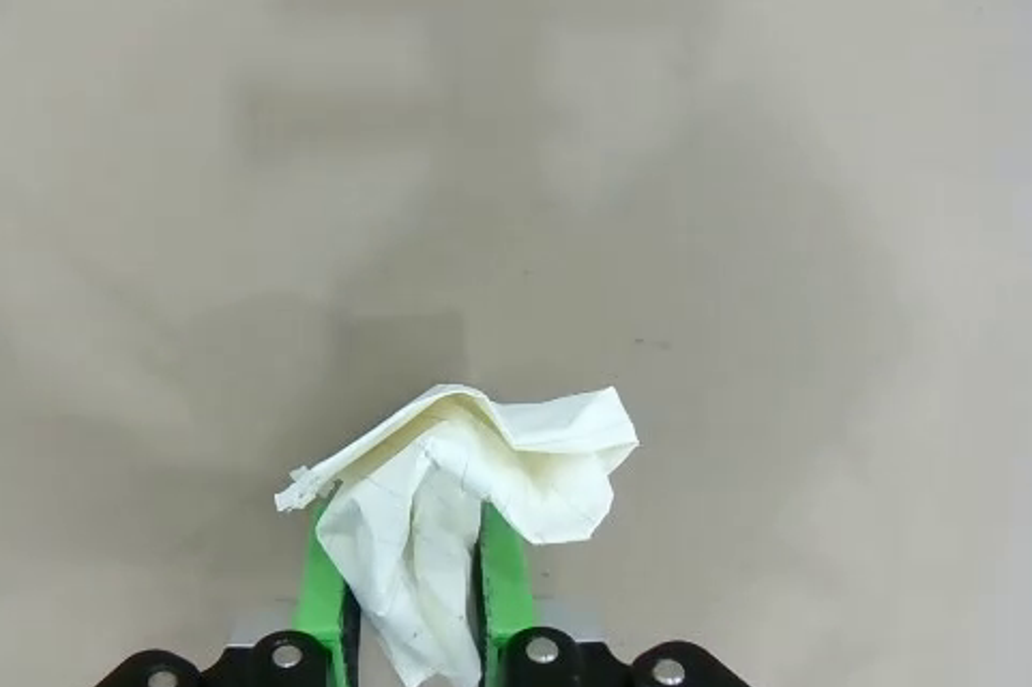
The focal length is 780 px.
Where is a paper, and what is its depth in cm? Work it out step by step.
Location: (413, 481)
Edges: (358, 597), (623, 407)
Size in pixels = √((623 - 358)² + (597 - 407)²) = 326 px
Real size ≈ 5.3 cm
Depth = focal length · real size / size in pixels = 780 · 5.3 / 326 = 12.7 cm
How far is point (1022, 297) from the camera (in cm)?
13.6
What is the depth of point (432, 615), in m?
0.125
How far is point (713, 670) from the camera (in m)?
0.092
